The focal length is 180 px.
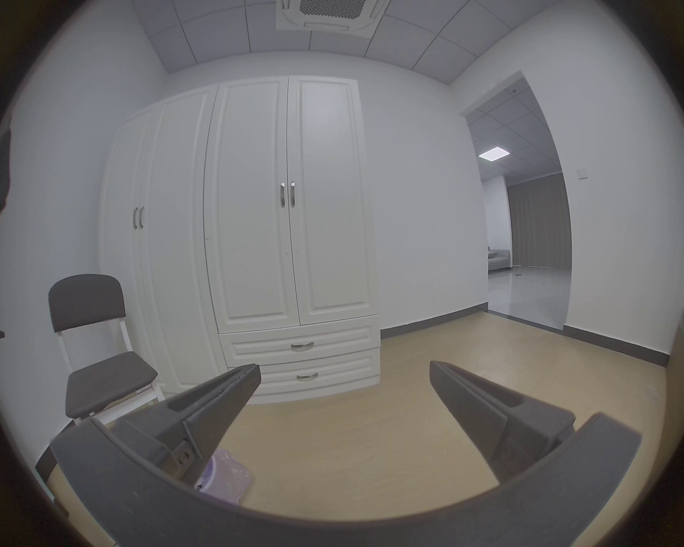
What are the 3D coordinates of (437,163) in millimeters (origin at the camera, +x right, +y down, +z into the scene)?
(943, -1087, 1531)

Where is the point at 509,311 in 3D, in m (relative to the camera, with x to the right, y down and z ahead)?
(1.919, 0.432, 1.631)

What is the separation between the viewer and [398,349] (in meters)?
1.342

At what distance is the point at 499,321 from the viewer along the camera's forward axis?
147.6cm

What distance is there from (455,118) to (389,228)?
1.789 m

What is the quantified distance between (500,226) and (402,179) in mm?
4667

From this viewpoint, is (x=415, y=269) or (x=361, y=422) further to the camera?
(x=415, y=269)

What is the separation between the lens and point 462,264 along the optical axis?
1696 millimetres

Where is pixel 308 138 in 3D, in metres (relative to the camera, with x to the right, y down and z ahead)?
(-0.161, -0.654, 0.762)

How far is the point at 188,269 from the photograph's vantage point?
0.697m

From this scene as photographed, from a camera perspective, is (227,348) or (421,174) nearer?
(227,348)

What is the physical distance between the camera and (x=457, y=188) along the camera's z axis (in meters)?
1.612

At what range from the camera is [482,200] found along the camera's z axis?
5.600 ft

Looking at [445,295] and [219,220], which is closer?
[219,220]

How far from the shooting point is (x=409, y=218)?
151.2 cm

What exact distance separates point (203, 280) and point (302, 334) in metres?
0.531

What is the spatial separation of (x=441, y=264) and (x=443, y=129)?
1.496 meters

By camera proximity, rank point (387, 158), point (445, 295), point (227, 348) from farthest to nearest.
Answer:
point (445, 295) > point (387, 158) > point (227, 348)

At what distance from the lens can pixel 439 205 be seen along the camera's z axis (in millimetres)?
1570

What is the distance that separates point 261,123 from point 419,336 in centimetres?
187.3

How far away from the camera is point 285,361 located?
32.70 inches

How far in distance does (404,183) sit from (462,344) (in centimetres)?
142.7

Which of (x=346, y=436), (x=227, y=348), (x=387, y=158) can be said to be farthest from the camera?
(x=387, y=158)
